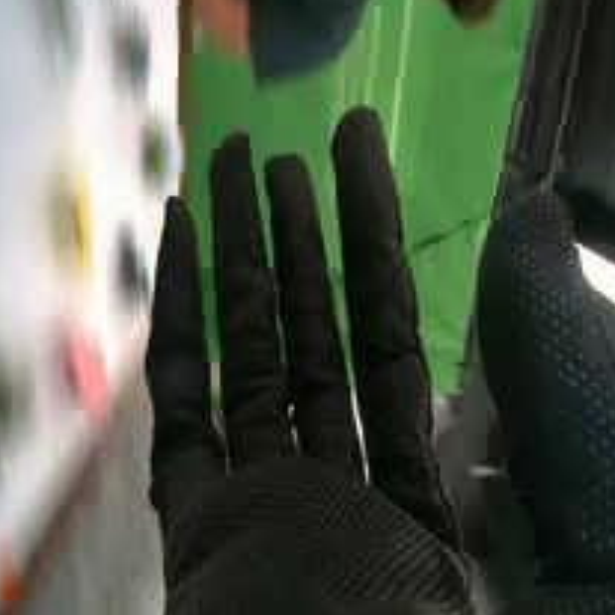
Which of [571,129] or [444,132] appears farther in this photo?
[571,129]

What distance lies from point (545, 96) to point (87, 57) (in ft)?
9.39

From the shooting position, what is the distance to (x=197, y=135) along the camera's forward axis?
1.29m

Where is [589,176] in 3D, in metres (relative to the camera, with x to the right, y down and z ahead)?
(1.698, -0.443, 2.047)

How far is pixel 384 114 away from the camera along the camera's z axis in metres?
1.35

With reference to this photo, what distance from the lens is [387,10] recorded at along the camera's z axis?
4.233 ft

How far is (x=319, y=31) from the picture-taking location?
2.679ft

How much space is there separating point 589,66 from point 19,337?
2.85 metres

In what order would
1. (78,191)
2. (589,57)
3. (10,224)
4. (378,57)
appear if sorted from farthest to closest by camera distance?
1. (589,57)
2. (378,57)
3. (78,191)
4. (10,224)

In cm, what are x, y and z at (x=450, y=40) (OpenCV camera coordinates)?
(56.1, -59.3, 133.2)

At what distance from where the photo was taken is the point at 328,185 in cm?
136.4

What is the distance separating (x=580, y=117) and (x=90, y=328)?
273.2 cm

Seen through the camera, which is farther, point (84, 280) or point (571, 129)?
point (571, 129)

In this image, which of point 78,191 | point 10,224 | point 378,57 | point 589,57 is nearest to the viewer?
point 10,224

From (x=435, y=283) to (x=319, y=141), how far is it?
24.46 inches

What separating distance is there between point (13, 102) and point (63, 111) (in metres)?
0.04

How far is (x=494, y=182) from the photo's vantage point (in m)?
1.42

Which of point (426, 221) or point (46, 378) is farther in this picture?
point (426, 221)

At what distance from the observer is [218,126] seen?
1288 mm

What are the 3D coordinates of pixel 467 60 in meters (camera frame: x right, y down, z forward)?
(0.637, -0.552, 1.346)

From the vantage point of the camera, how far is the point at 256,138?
1.31 m

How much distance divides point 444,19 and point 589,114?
1.42 meters

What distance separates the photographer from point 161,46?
36.9 centimetres
